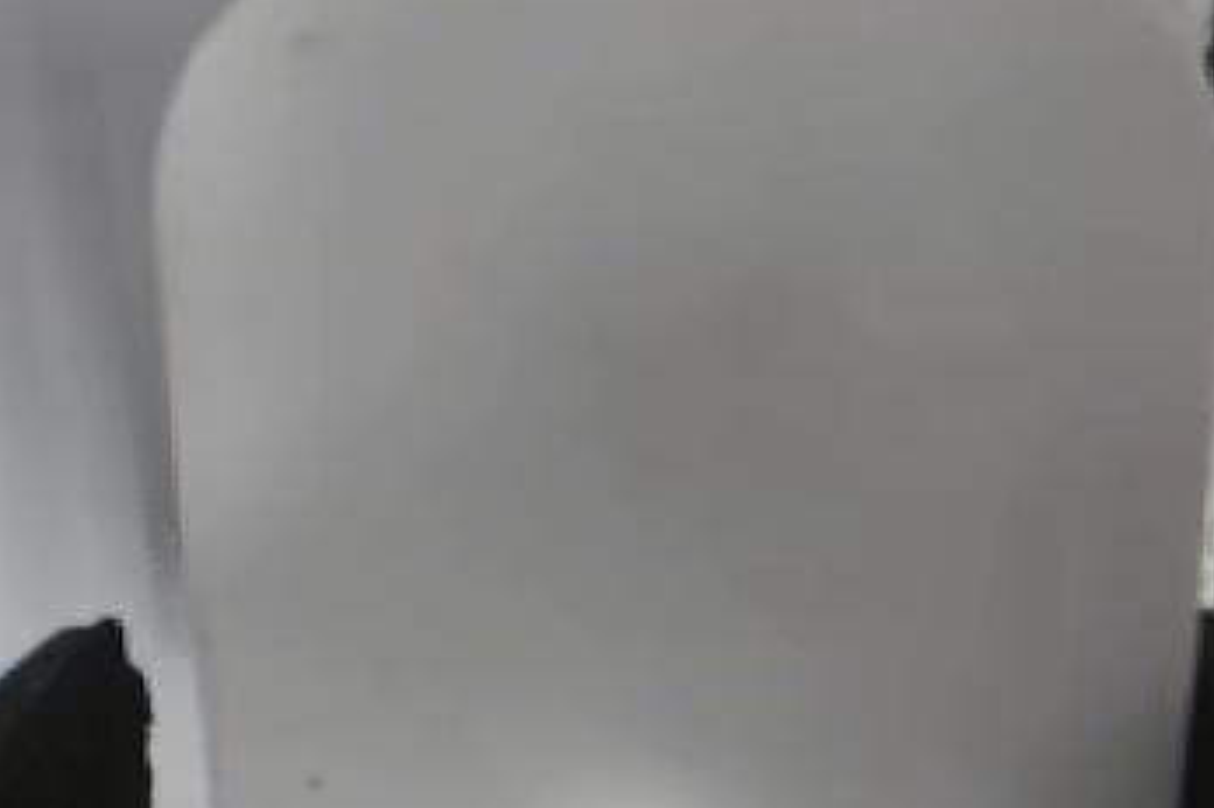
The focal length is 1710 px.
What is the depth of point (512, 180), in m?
0.098
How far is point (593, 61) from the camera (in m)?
0.096
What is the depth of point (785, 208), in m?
0.098
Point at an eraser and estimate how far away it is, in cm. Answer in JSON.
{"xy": [673, 540], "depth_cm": 10.2}
